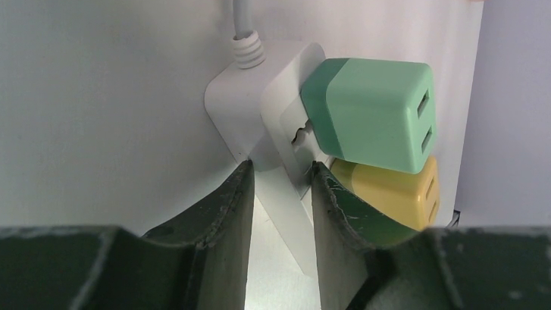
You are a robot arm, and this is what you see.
Which way in the image should the green adapter be dragged so it ends up nearer the short white power strip, left or right?
Left.
From the camera, which is not to the right of the other, the green adapter or the short white power strip?
The short white power strip.
